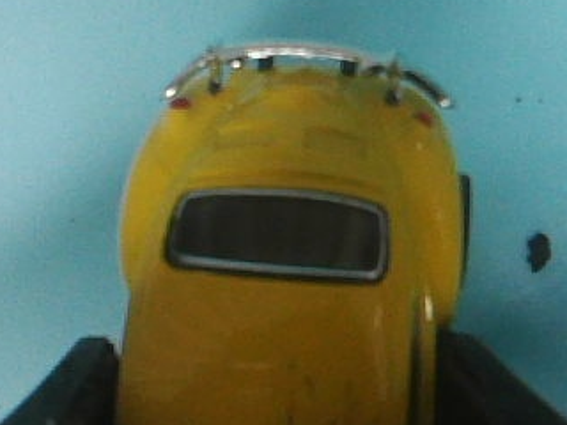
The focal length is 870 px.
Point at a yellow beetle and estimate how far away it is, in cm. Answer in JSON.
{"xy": [295, 232], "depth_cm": 9.7}
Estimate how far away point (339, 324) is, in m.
0.094
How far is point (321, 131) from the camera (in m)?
0.104
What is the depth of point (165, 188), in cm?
10.6
